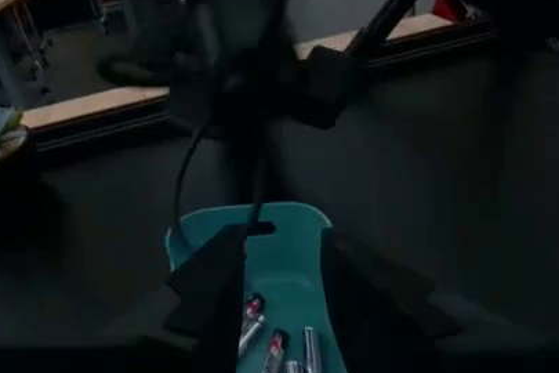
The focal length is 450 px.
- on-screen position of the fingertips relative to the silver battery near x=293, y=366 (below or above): Above.
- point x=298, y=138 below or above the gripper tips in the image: Above.
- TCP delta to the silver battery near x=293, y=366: 2.0 cm right, 13.6 cm down and 10.2 cm forward.
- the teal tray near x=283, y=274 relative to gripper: 2.0 cm right, 11.7 cm down and 16.6 cm forward.
